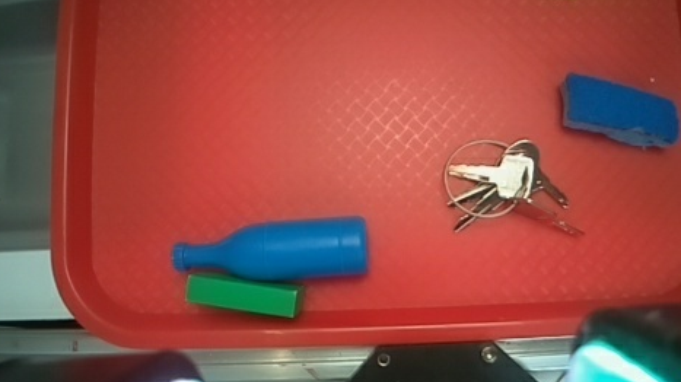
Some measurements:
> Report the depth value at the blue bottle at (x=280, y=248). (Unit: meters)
0.253 m
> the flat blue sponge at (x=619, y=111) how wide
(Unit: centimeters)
3.2 cm
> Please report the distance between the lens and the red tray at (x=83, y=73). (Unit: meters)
0.281 m
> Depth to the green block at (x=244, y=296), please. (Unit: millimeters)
256 mm
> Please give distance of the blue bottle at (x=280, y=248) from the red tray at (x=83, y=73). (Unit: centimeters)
16.8 cm
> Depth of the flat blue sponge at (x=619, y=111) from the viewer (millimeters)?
273 mm
